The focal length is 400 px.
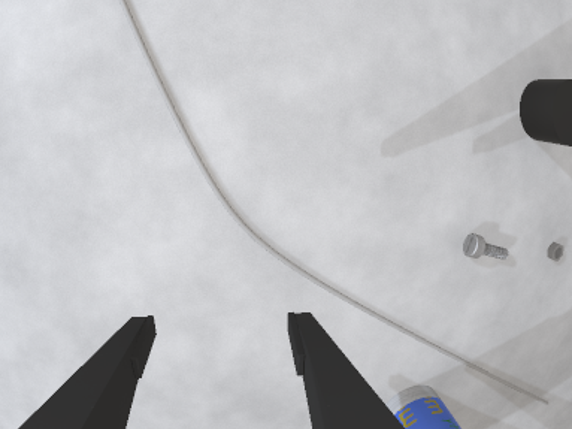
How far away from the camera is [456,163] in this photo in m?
0.23

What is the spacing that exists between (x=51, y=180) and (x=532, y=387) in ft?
1.41

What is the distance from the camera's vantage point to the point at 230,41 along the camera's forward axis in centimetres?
19.0

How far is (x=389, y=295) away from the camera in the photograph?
246 millimetres

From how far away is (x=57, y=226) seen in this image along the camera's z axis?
20.1cm

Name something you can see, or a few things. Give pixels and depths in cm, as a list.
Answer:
- bolt (478, 247): 23.0 cm
- nut (554, 251): 25.6 cm
- cylinder (556, 111): 19.7 cm

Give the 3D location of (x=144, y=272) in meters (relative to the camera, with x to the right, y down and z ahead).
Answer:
(-0.081, 0.034, 0.217)

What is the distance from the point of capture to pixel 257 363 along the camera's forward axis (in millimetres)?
245

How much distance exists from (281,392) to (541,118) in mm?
247

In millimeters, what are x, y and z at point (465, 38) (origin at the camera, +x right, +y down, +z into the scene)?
(112, -105, 209)

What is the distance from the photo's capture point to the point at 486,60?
0.21 metres

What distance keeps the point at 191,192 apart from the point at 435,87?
0.15 metres

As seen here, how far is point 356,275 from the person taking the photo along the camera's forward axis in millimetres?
238

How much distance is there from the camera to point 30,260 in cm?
20.4
